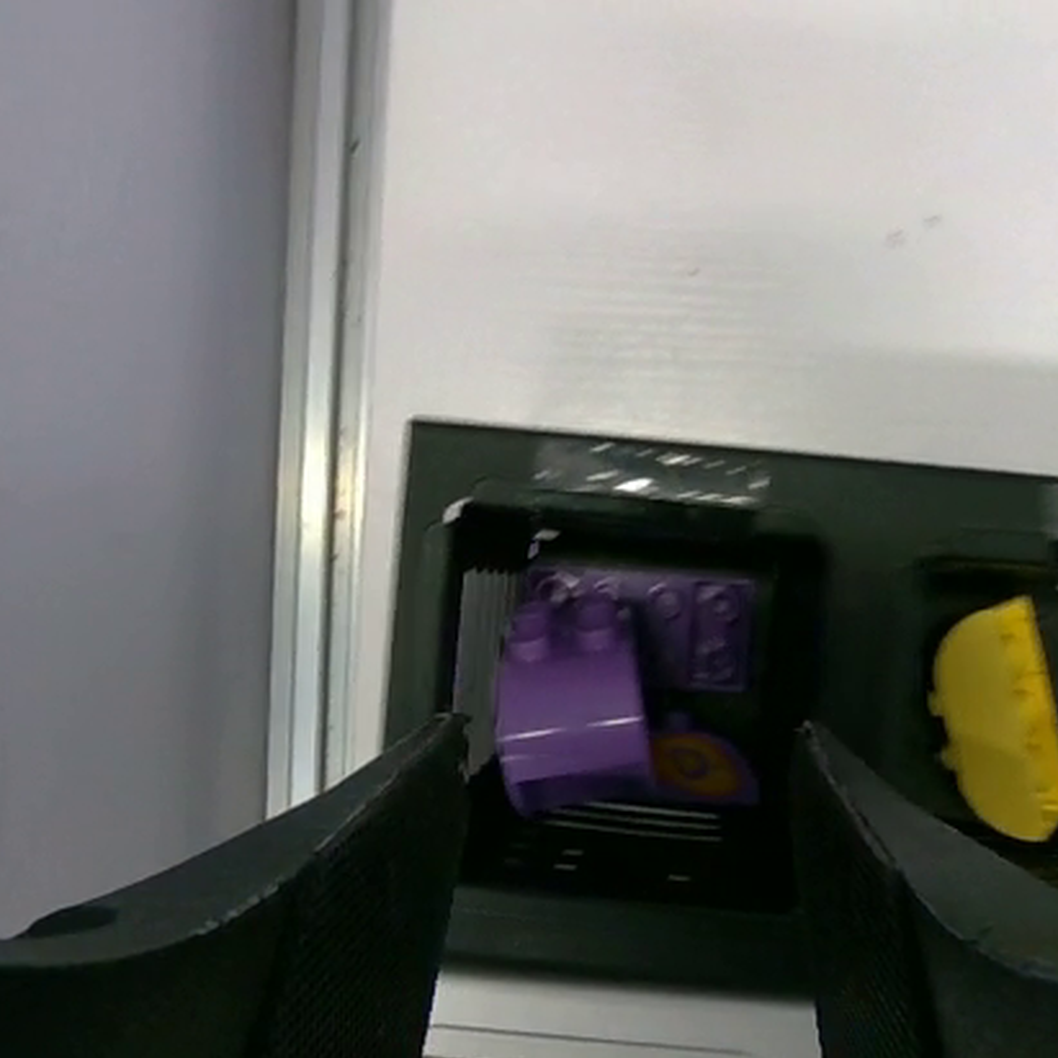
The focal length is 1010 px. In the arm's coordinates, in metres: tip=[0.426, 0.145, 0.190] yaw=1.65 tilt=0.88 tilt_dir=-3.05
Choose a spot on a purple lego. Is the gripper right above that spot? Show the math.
Purple lego: pixel (575, 745)
Going straight down, the gripper lands at: (651, 694)
Error right in the image ≈ -0.016 m
Error up in the image ≈ -0.011 m
Image right, in the arm's axes = (cos(yaw), sin(yaw)) = (cos(1.65), sin(1.65)) = (-0.079, 0.997)
Image up, in the arm's axes = (-sin(yaw), cos(yaw)) = (-0.997, -0.079)
Move = error right · image right + error up · image up = -0.016 · (-0.079, 0.997) + (-0.011) · (-0.997, -0.079) = (0.012, -0.015) m
New position = tip + move = (0.426, 0.145) + (0.012, -0.015) = (0.438, 0.130) m
Distance to move = √(0.012² + (-0.015)²) = 0.019 m
Lined up (within 0.02 m)? 0.019 < 0.02, so yes
